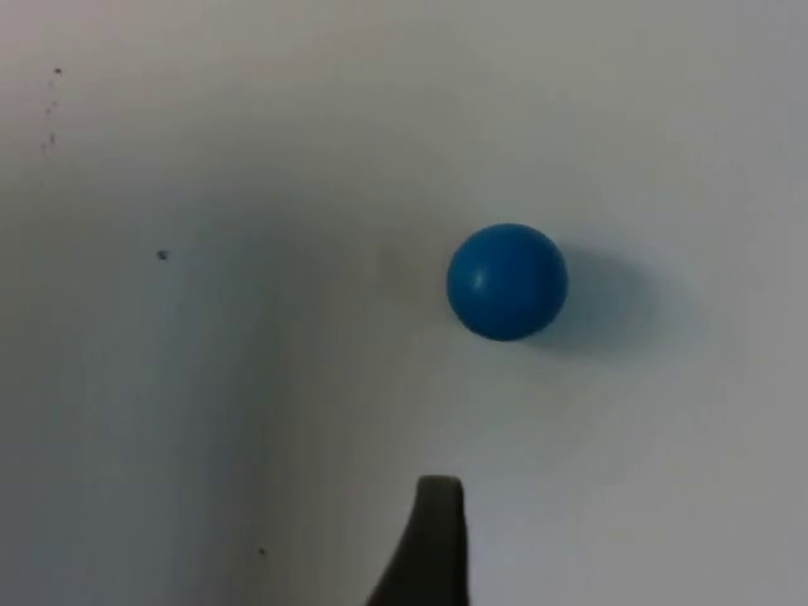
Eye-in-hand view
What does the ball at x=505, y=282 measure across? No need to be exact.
4 centimeters
